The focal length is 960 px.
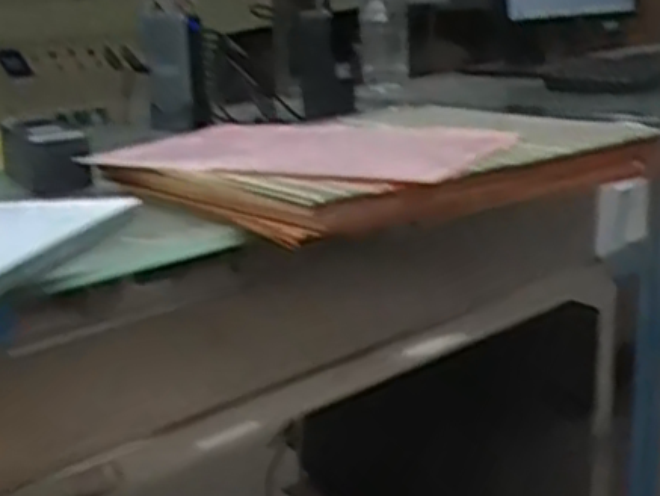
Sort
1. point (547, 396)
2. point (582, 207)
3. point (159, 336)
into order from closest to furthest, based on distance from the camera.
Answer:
point (159, 336) < point (582, 207) < point (547, 396)

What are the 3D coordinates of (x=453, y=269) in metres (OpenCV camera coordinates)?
(0.111, 0.020, 0.866)

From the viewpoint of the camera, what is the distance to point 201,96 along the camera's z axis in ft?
3.66

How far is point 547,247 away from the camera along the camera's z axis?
96.1cm

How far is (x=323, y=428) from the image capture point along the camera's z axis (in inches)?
59.12

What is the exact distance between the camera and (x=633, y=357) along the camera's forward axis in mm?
1071

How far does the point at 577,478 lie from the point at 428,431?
9.23 inches

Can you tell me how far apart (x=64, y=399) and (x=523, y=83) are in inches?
47.78

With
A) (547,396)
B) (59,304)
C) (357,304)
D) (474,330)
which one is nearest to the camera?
(59,304)

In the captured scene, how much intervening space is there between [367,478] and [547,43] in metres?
0.77

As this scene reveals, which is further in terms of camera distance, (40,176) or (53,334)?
(40,176)

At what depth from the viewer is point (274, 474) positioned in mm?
1524

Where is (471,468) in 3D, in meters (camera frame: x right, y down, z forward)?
(0.213, 0.330, 1.457)

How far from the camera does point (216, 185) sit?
2.174 ft

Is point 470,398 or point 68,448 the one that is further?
point 470,398

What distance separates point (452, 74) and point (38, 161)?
2.925ft

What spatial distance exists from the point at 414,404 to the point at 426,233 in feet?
2.41

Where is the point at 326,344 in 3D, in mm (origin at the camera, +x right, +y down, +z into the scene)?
(-2, 74, 747)

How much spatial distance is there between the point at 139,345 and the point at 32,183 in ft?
0.84

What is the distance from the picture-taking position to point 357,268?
75.3cm

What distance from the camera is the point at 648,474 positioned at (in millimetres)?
1105

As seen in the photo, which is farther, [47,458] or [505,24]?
[505,24]

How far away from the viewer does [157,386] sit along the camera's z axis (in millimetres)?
627
